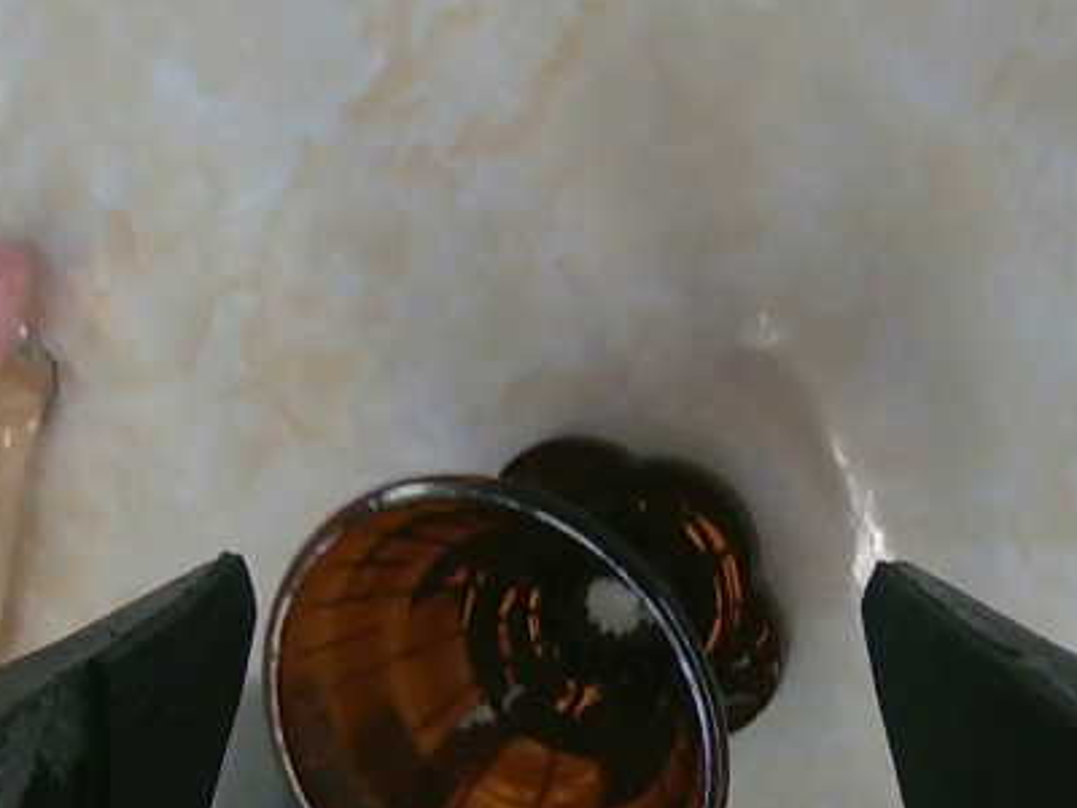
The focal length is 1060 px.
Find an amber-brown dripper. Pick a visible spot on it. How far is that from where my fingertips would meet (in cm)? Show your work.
Where the fingertips would meet: pixel (557, 577), depth ≈ 14.9 cm
Amber-brown dripper: pixel (504, 707), depth ≈ 28.0 cm
Ahead = object depth − fingertip depth = 28.0 − 14.9 = 13.1 cm
Right of the fingertips ≈ -1.7 cm
Down from the fingertips ≈ 5.2 cm
Straight-line distance = √(ahead² + right² + down²) = √(13.1² + (-1.7)² + 5.2²) = 14.2 cm
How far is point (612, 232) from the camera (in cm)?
27.3
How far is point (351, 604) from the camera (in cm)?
24.1
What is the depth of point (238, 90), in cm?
30.9
